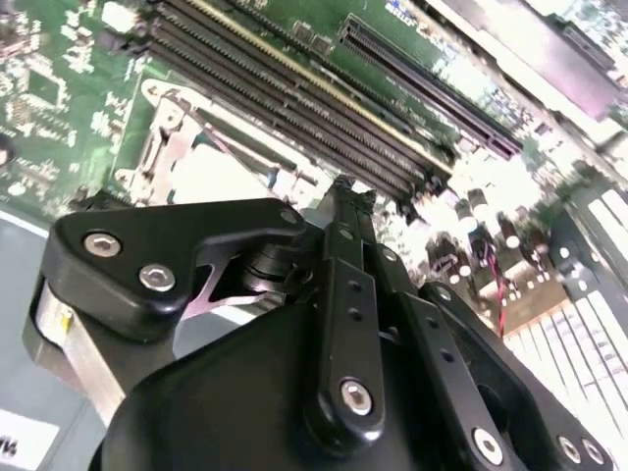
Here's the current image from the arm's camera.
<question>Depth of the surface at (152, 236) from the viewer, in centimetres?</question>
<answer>8.1 centimetres</answer>
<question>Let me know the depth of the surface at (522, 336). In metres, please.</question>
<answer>0.195 metres</answer>
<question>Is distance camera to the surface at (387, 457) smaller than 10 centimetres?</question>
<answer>yes</answer>
